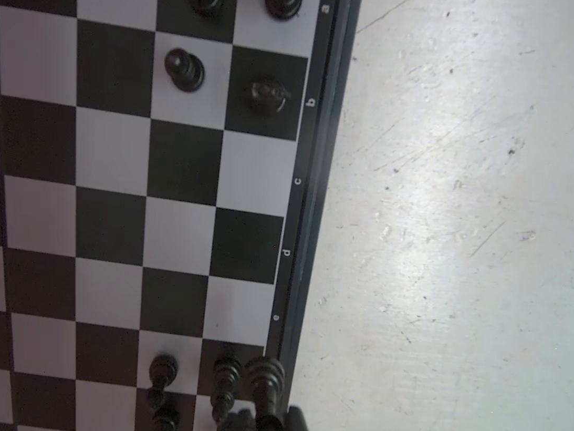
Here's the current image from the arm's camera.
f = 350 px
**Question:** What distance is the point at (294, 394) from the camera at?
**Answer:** 18.1 centimetres

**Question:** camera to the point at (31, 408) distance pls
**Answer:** 15.0 centimetres

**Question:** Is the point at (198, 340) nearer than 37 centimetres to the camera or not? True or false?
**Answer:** true

